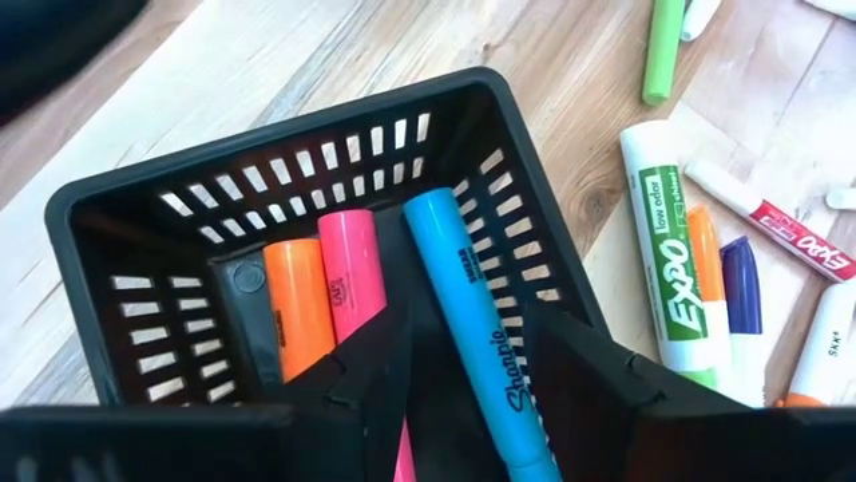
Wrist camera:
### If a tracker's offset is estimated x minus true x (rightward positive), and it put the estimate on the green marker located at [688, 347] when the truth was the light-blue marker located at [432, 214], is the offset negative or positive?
positive

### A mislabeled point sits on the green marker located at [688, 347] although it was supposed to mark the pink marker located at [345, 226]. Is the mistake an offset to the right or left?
right

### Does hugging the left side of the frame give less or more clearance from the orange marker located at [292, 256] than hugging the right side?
less

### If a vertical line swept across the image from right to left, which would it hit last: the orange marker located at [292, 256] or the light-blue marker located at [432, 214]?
the orange marker

